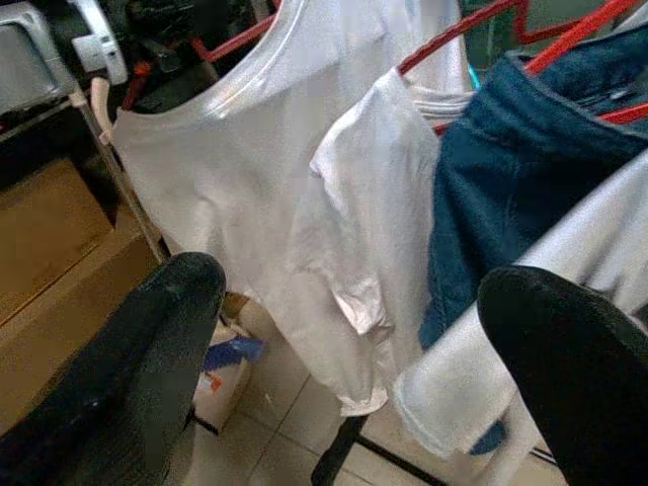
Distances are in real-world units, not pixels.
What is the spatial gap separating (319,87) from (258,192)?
5.32 inches

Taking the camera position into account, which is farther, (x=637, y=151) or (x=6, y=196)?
(x=6, y=196)

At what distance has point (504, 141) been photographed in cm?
25.1

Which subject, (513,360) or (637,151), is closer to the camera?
(513,360)

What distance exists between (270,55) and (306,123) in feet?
0.247

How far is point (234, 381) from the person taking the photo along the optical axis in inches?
40.67

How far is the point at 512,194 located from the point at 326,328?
437mm

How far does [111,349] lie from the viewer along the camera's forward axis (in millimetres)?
62

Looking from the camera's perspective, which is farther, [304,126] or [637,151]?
[304,126]

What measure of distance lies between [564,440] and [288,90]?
38.1 cm

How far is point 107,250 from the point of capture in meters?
0.997

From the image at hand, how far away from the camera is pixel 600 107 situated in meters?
0.254

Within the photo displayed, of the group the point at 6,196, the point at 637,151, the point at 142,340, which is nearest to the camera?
the point at 142,340

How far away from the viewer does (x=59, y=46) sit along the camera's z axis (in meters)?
0.284

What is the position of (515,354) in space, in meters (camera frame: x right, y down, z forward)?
(0.042, 0.026, 0.089)

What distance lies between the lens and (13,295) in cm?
89.0

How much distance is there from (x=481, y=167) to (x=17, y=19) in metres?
0.320

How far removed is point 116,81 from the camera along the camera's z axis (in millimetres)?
317

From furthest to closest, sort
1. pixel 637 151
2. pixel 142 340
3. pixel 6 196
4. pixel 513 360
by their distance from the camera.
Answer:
1. pixel 6 196
2. pixel 637 151
3. pixel 513 360
4. pixel 142 340

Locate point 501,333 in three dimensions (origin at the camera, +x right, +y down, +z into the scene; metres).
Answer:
(0.041, 0.022, 0.094)

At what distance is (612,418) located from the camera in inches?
2.55

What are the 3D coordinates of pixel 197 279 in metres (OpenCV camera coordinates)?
(-0.026, 0.009, 0.084)
